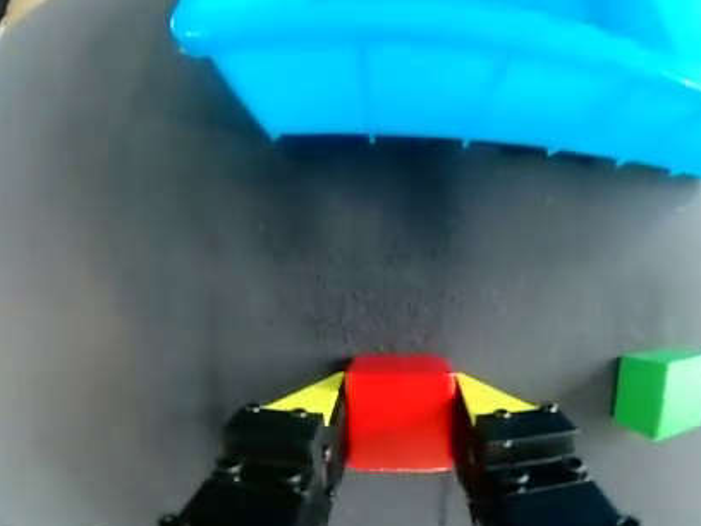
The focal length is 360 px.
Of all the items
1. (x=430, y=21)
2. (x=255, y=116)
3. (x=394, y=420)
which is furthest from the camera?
(x=255, y=116)

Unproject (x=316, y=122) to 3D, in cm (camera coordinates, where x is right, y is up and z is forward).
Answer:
(-1.2, 4.8, 11.7)

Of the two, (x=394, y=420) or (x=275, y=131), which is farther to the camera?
(x=275, y=131)

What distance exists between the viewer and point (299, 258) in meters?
0.128

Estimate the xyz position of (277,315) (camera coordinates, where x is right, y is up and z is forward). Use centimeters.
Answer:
(-2.6, -1.9, 12.7)

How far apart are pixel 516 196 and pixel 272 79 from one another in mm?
92

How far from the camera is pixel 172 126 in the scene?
13.7 centimetres

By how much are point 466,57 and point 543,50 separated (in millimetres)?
19

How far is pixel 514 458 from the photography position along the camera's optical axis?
63 mm

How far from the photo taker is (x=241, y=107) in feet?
0.447

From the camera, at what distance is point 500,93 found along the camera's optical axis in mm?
84

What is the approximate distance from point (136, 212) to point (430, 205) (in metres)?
0.120

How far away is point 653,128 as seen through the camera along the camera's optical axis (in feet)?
0.264

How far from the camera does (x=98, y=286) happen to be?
0.133 m

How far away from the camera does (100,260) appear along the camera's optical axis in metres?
0.134

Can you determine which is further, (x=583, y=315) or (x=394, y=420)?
(x=583, y=315)

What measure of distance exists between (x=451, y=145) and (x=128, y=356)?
15.7cm

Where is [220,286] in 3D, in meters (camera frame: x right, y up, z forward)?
(-0.049, -0.009, 0.130)

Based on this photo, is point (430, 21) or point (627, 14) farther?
point (627, 14)

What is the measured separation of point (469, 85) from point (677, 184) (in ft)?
0.403

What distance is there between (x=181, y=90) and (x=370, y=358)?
0.465 ft

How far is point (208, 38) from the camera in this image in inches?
2.54

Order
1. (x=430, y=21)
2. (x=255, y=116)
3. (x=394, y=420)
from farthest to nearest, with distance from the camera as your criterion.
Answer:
(x=255, y=116) → (x=394, y=420) → (x=430, y=21)
